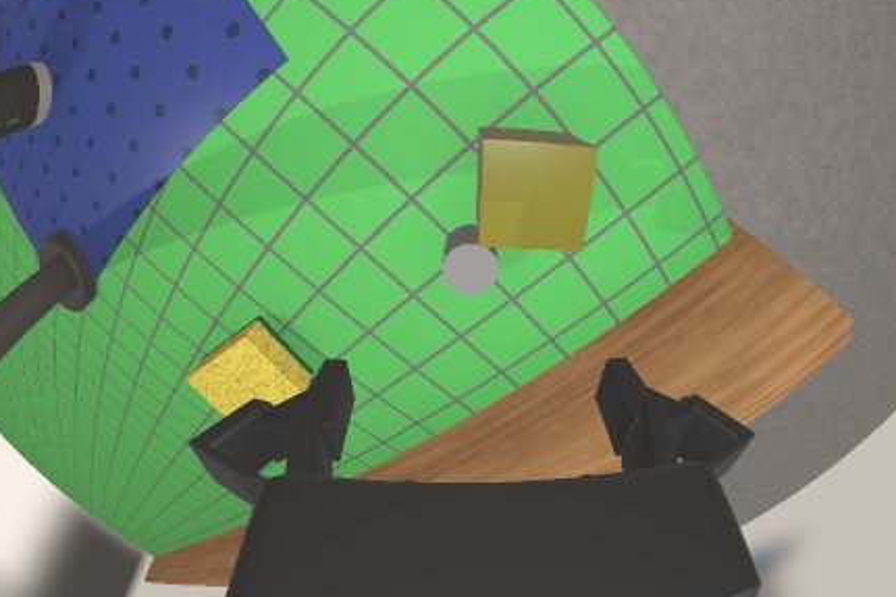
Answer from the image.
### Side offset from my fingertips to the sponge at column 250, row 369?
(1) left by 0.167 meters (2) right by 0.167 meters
1

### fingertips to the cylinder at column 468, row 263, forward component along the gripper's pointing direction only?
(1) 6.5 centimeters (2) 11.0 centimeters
2

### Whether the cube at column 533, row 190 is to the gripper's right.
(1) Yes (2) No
1

